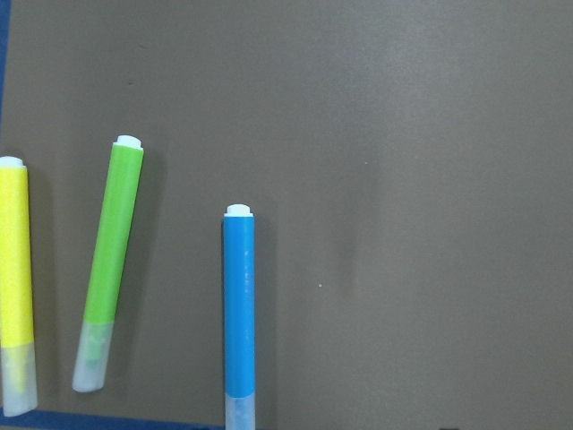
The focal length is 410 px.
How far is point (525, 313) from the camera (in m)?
0.22
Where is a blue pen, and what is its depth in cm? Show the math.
Location: (239, 219)
Opposite edges: (225, 317), (254, 316)
Size in pixels = √((254 - 225)² + (317 - 316)²) = 29 px
Physical size ≈ 1.5 cm
Distance = focal length · physical size / size in pixels = 410 · 1.5 / 29 = 21.2 cm
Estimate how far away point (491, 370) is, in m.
0.22
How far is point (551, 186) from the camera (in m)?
0.22
